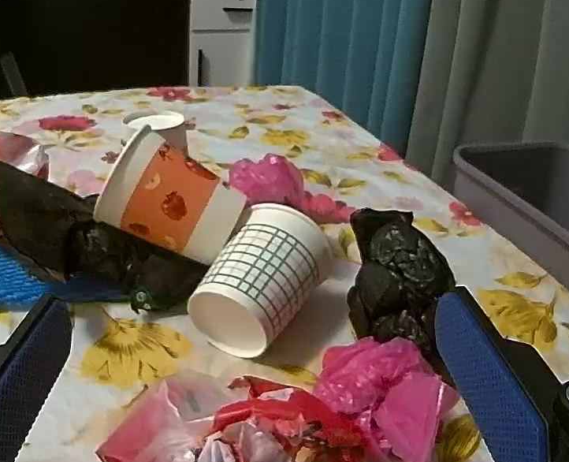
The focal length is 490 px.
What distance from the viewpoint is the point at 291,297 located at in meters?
0.27

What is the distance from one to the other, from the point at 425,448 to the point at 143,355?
0.550 ft

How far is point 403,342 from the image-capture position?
0.23 meters

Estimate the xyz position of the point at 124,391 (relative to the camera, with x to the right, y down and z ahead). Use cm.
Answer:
(-8.6, 9.1, 24.4)

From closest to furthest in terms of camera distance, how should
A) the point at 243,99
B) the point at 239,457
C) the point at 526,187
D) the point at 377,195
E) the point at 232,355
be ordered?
the point at 239,457, the point at 232,355, the point at 377,195, the point at 526,187, the point at 243,99

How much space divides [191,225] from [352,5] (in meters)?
0.79

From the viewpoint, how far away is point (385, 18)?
75.2cm

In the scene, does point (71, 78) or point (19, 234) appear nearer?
point (19, 234)

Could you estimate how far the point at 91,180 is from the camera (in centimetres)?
44.6

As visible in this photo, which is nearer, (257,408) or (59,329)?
(59,329)

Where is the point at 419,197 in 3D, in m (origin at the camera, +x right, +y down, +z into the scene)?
(0.137, -0.032, 0.474)

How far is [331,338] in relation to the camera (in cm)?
29.8

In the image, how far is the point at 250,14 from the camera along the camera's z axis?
55.99 inches

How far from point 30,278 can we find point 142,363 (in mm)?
105

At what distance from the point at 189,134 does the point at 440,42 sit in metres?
0.40

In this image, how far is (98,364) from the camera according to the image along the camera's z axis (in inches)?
10.13

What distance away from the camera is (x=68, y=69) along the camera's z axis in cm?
154.5

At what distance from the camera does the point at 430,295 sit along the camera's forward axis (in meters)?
0.25

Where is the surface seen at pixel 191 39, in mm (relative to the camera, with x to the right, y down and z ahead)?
(-291, -602, 1415)

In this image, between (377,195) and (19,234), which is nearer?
(19,234)

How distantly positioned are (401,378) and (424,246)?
78 millimetres

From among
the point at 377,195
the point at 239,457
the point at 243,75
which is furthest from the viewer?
the point at 243,75

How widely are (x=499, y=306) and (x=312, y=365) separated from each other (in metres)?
0.16
